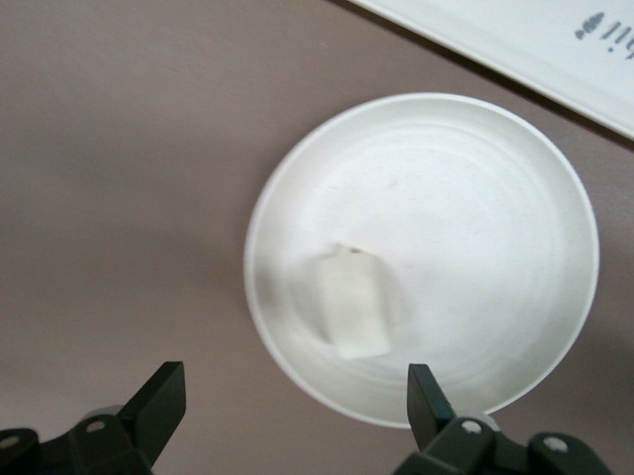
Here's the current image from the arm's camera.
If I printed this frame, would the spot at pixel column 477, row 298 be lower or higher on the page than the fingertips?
higher

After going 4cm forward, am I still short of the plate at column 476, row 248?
yes

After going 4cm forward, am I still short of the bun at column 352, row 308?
yes

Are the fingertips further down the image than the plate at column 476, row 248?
yes

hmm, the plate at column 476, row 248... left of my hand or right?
right

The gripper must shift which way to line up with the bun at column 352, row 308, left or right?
right

